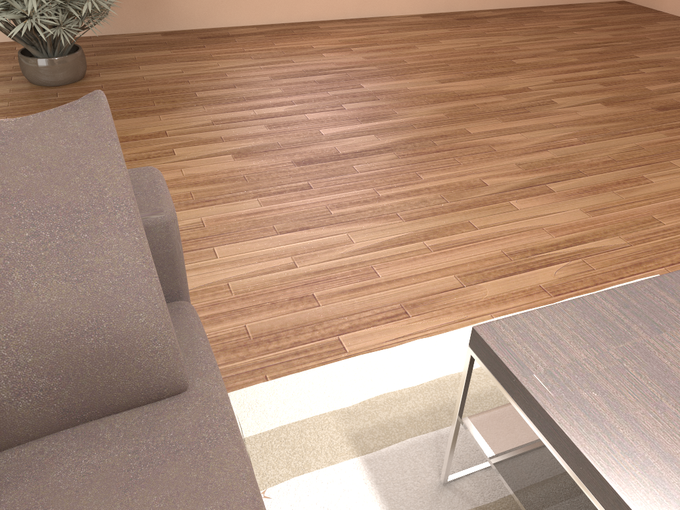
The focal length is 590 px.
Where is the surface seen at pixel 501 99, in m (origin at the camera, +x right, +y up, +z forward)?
(1.11, 1.07, 4.06)

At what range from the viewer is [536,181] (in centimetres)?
306

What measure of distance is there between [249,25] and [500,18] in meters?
2.56

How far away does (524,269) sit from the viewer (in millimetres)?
2414

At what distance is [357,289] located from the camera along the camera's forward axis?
2270mm

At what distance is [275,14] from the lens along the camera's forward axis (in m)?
5.53

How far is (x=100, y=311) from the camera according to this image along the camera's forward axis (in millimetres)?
967

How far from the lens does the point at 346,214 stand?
273 cm

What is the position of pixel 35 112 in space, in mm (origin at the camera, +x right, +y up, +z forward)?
(-1870, 875, 3616)

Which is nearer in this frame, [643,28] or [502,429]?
[502,429]

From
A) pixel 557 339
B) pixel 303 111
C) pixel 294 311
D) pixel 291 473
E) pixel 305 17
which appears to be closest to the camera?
pixel 557 339

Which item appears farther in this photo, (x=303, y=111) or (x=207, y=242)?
(x=303, y=111)

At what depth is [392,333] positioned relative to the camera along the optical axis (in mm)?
2072

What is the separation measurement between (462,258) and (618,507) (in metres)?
1.56

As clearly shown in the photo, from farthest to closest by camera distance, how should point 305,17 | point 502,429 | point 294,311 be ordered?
point 305,17, point 294,311, point 502,429

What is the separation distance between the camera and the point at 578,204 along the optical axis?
9.43 ft

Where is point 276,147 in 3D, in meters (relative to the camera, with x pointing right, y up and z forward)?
(-0.36, 0.61, 3.31)

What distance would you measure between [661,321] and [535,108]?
2926 mm

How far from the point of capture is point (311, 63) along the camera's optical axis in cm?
460

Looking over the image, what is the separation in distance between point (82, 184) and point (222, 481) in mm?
560

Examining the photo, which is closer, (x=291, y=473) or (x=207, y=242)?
(x=291, y=473)

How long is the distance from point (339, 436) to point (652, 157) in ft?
8.72

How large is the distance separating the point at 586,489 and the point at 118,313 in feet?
2.80
